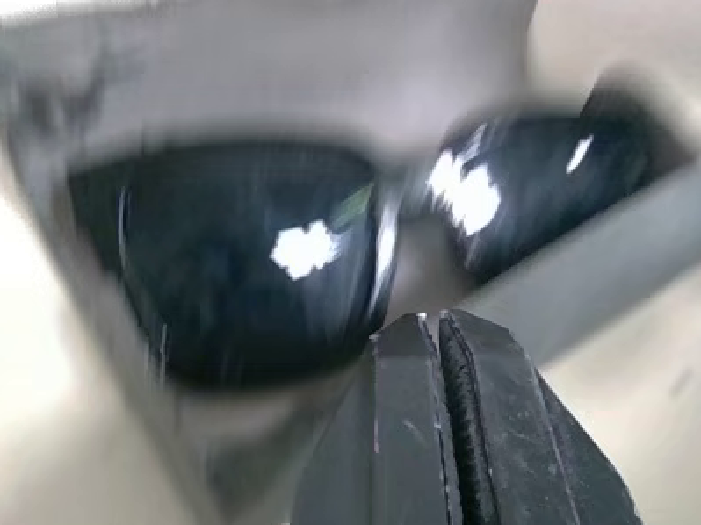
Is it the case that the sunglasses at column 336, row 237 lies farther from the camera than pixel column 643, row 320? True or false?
False
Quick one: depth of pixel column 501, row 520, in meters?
Roughly 0.060 meters
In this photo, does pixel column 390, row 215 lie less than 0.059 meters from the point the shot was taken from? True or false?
False
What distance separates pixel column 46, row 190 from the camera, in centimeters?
Roughly 15.4 centimeters
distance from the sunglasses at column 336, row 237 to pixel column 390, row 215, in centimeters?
Roughly 1.4 centimeters
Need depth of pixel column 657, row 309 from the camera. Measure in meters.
Roughly 0.174 meters
